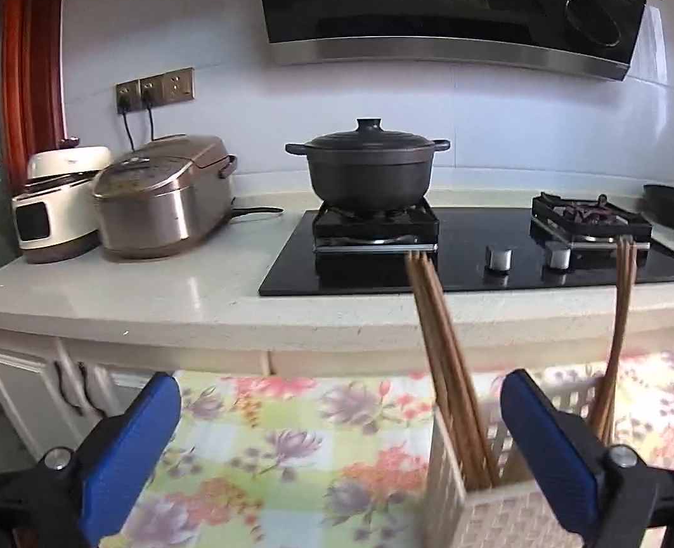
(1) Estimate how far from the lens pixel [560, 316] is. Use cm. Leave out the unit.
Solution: 43
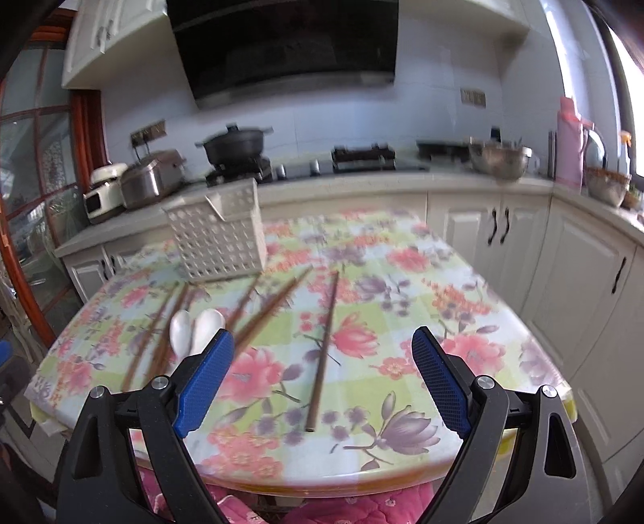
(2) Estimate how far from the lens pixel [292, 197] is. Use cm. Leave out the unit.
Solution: 61
